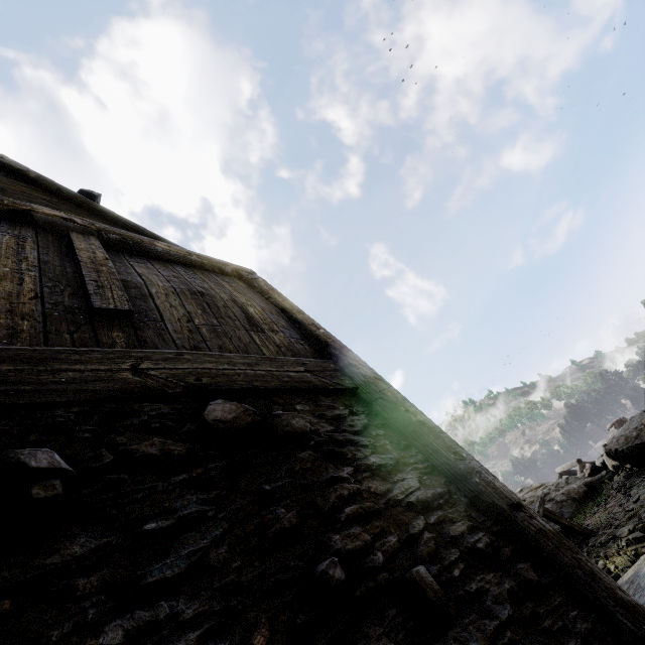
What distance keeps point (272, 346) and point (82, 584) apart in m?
2.12

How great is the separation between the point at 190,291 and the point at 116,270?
2.14 ft

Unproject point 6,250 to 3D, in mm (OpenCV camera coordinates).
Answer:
(-2390, -545, 2439)

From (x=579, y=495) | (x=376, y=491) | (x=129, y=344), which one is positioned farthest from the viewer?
(x=579, y=495)

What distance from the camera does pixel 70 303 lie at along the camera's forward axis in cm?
220

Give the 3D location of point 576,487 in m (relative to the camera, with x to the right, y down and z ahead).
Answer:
(7.63, 4.94, 9.67)

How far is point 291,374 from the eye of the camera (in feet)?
8.68

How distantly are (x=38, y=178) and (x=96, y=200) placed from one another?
0.61 metres

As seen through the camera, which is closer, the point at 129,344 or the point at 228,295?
the point at 129,344

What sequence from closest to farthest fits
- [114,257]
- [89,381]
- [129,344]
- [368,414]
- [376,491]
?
[89,381]
[376,491]
[129,344]
[368,414]
[114,257]

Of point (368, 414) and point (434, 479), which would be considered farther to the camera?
point (368, 414)

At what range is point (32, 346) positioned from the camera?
173 cm

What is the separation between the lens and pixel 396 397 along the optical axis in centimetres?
295

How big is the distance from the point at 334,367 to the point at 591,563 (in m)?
2.20

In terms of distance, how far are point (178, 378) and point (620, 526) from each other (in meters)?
7.63

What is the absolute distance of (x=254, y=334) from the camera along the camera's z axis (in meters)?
3.06

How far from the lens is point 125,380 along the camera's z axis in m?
1.79

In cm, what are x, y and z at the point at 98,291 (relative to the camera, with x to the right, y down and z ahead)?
(-161, -22, 232)

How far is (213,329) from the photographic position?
278 cm

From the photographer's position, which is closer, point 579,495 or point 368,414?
point 368,414

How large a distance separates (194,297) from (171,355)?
1.07 m

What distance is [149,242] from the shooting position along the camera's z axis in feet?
12.4

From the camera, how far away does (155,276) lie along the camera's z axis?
125 inches
